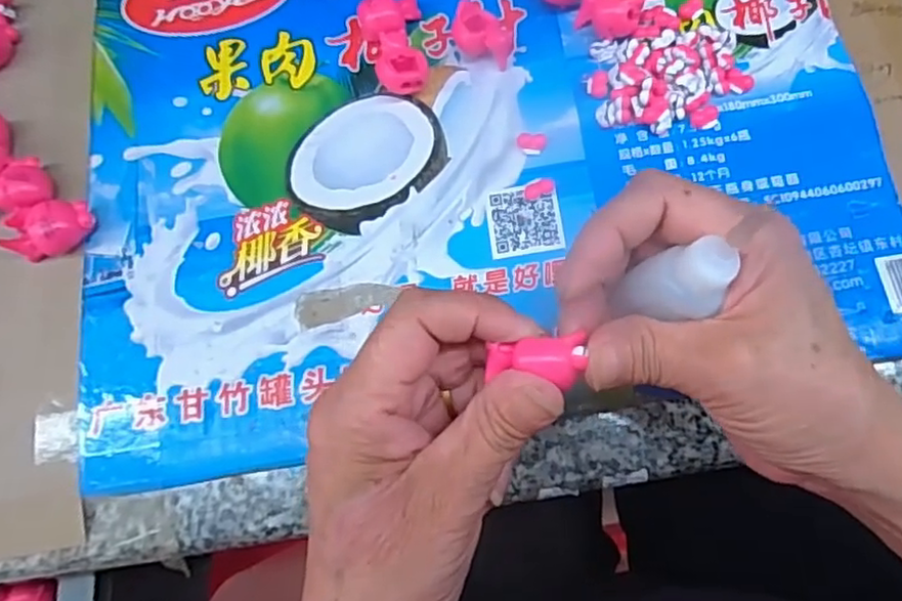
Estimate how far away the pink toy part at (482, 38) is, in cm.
34.4
